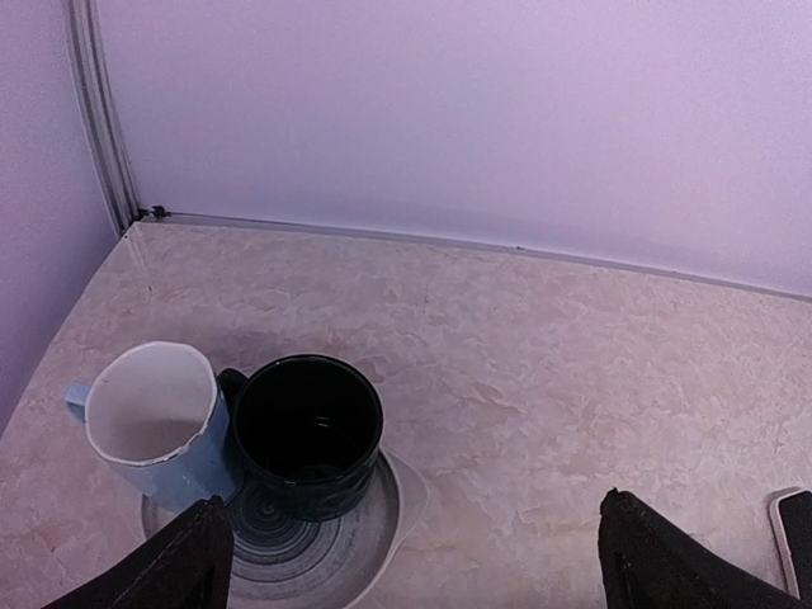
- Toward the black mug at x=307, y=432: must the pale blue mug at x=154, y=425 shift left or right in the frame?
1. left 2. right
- 2
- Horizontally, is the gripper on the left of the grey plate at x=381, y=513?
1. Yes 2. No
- 2
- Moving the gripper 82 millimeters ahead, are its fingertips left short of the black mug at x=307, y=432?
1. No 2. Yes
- 2
